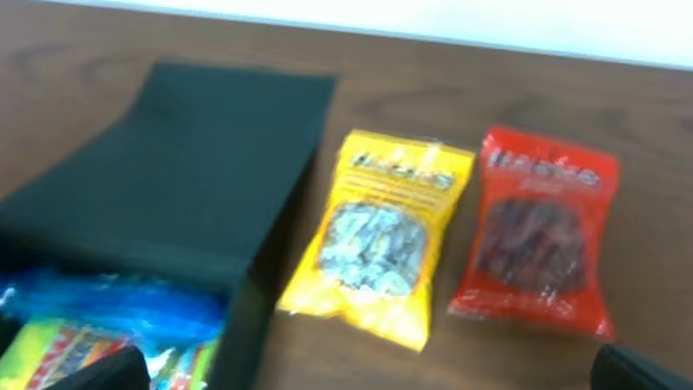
**Question:** Which sits in front relative to the camera, the spot at pixel [35, 21] or the spot at pixel [479, 358]?
**Answer:** The spot at pixel [479, 358]

**Question:** Could you tell me how far apart the spot at pixel [35, 21] and the spot at pixel [72, 324] really are (millimetres)?
**Answer:** 409 mm

**Question:** What depth does the camera see the spot at pixel [537, 302] at (millimetres)?
**Answer:** 326 mm

**Question:** Find the distance between the spot at pixel [479, 358] and the spot at pixel [683, 270]. (Unit: millimetres)
**Answer:** 182 mm

**Question:** Please tell me the depth of the spot at pixel [72, 324] as seen from the camera. (Unit: millimetres)
**Answer:** 326 mm

**Question:** how about the spot at pixel [613, 264], is it farther than 200 mm from the camera
**Answer:** Yes

**Question:** dist the spot at pixel [341, 223] to the spot at pixel [613, 264] (millimetres)?
**Answer:** 220 mm

